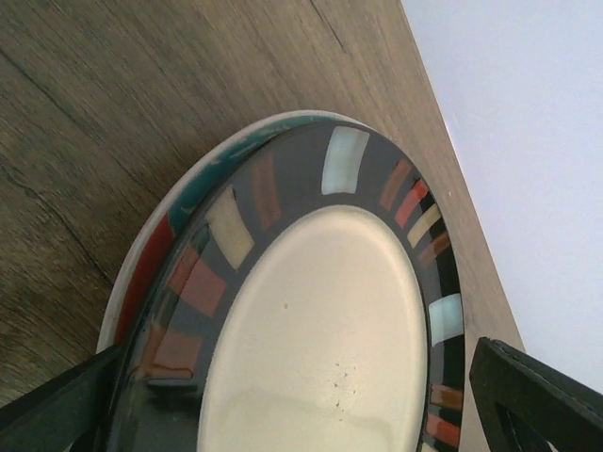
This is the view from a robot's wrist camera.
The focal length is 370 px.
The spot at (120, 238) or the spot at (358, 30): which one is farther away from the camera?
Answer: spot at (358, 30)
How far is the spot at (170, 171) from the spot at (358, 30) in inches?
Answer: 6
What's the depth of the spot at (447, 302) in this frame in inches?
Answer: 9
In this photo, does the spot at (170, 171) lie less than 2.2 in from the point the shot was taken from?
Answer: no
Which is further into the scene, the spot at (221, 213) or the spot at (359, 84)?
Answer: spot at (359, 84)
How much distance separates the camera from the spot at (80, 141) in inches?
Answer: 4
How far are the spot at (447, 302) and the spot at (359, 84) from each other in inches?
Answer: 6
